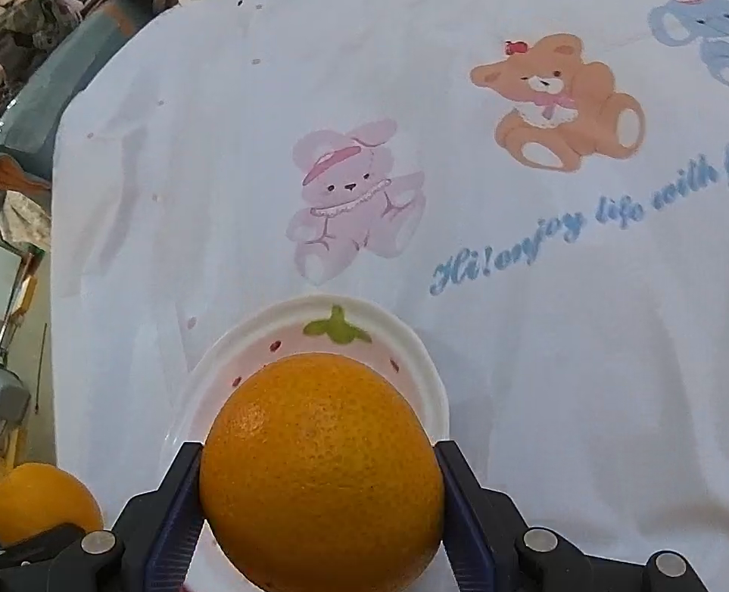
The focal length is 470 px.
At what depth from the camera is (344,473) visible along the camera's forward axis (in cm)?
8.5

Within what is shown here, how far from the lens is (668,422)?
6.70 inches

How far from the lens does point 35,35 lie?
59.2 centimetres

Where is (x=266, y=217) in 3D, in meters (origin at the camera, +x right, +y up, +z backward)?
(-0.079, 0.064, -0.368)

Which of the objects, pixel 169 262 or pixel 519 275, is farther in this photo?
pixel 169 262

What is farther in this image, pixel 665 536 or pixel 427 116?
pixel 427 116

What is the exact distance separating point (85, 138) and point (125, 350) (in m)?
0.295

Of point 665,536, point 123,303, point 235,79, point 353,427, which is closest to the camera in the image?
point 353,427

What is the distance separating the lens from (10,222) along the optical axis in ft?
2.353

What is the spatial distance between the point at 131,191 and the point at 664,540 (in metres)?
0.545

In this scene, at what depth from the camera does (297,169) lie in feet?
1.241

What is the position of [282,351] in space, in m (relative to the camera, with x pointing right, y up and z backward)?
(-0.054, -0.036, -0.302)

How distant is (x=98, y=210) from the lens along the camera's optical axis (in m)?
0.448

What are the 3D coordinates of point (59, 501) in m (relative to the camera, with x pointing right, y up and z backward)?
(-0.144, -0.097, -0.172)

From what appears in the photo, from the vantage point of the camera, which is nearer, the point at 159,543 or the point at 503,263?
the point at 159,543

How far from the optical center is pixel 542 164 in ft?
0.866

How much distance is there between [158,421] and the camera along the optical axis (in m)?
0.319

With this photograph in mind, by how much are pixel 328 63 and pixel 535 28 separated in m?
0.207

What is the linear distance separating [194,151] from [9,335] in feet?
7.449

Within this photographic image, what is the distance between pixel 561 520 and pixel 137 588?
178 millimetres

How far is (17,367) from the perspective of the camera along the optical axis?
1.751 meters

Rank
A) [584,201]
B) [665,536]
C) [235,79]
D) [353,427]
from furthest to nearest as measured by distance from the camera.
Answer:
[235,79]
[584,201]
[665,536]
[353,427]

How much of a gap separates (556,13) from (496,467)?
1.139 feet
